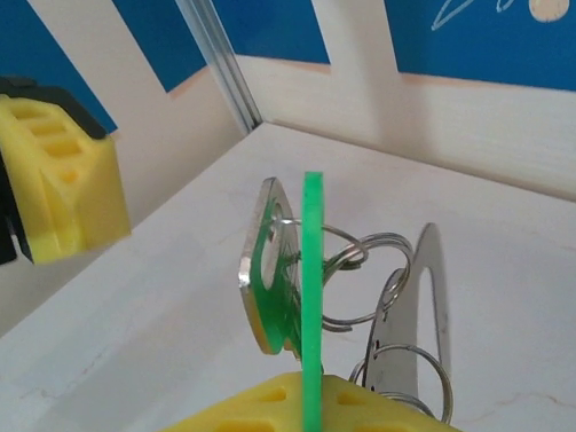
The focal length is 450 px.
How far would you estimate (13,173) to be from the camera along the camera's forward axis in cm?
14.9

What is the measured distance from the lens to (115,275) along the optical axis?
0.707 metres

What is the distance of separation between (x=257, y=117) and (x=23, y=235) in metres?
0.793

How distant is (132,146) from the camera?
0.815 m

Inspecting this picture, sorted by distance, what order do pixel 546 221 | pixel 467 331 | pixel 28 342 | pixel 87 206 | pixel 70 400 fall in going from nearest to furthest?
pixel 87 206
pixel 467 331
pixel 546 221
pixel 70 400
pixel 28 342

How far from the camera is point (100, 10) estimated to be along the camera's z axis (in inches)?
28.33

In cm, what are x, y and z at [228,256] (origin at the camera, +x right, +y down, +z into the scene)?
(-8.4, 5.8, 64.4)

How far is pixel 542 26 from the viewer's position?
1.387 feet

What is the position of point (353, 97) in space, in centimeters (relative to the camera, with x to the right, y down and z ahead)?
(10.0, -18.0, 69.2)

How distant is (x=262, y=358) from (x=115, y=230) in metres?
0.399

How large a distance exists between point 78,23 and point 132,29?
83mm

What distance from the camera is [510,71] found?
476 mm

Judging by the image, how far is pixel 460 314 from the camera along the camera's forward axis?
1.474ft

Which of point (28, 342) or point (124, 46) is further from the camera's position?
point (124, 46)

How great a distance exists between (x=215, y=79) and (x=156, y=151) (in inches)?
7.13

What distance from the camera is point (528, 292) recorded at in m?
0.440
